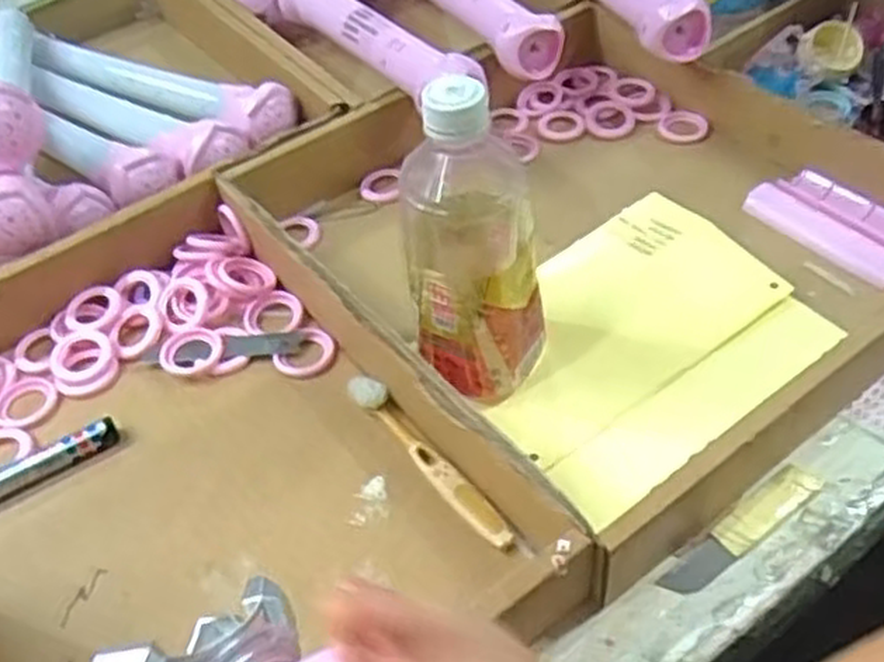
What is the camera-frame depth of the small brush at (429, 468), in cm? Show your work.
Edge pixels: (353, 376), (511, 549)
Physical span across the line of sight ≈ 12.8 cm
Span in the image = √((511 - 353)² + (549 - 376)²) = 234 px
Focal length ≈ 900 px
Distance = focal length × physical span / span in the image = 900 × 12.8 / 234 = 49.2 cm
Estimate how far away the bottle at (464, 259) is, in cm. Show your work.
Edge pixels: (451, 73), (487, 405)
Physical span across the line of sight ≈ 17.7 cm
Span in the image = √((487 - 451)² + (405 - 73)²) = 334 px
Distance = focal length × physical span / span in the image = 900 × 17.7 / 334 = 47.7 cm
